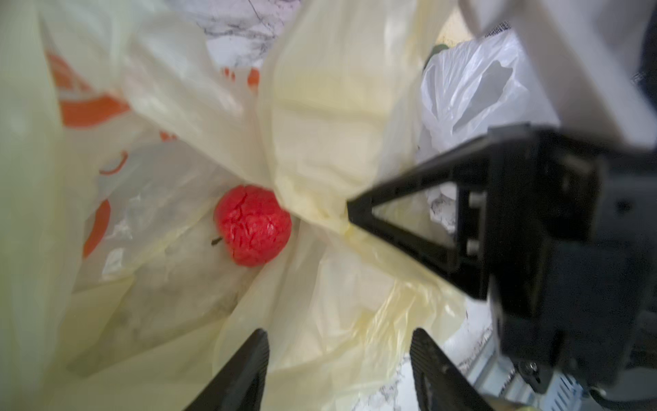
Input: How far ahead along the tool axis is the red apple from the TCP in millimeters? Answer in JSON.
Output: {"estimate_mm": 100}
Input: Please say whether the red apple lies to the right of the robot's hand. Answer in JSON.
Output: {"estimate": false}
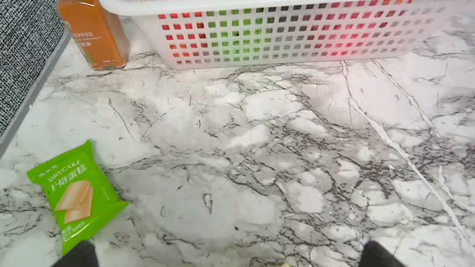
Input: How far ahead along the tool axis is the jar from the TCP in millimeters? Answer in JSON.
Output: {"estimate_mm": 210}
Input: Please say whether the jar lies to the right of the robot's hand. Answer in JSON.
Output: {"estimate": false}
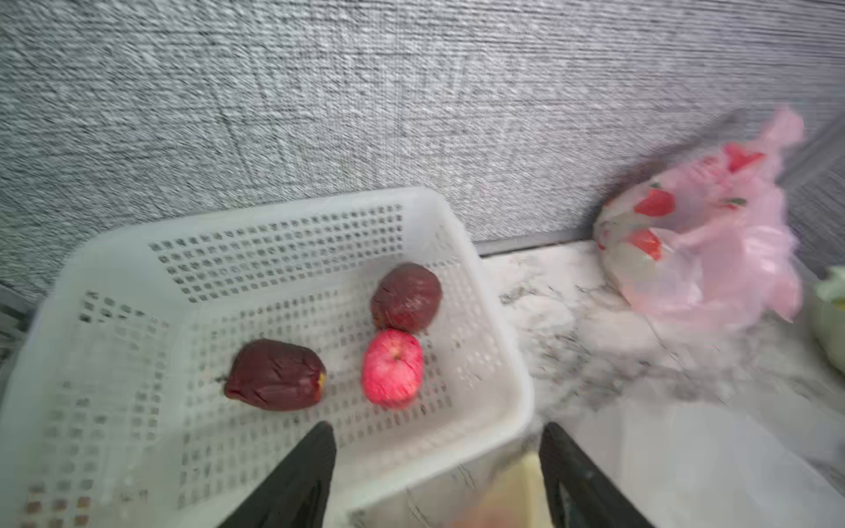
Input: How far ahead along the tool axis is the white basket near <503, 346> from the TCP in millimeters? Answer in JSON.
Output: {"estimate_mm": 138}
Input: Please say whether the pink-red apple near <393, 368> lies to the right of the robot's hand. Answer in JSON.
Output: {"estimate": false}
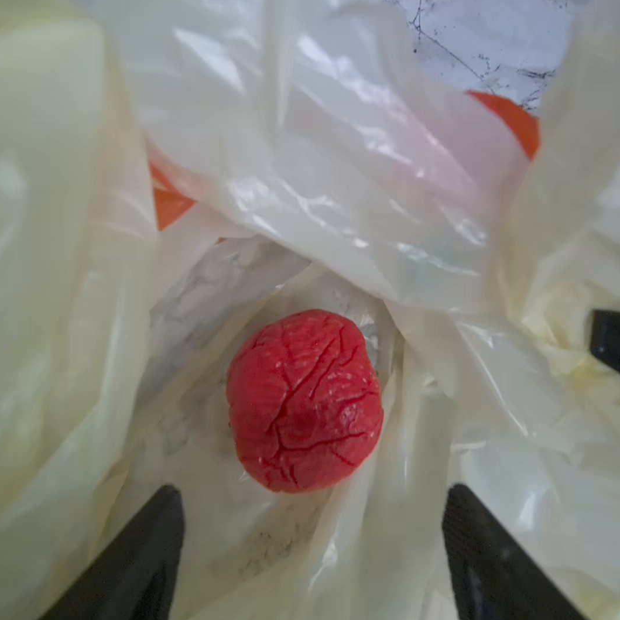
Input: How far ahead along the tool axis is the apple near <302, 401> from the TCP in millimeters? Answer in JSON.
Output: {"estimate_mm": 44}
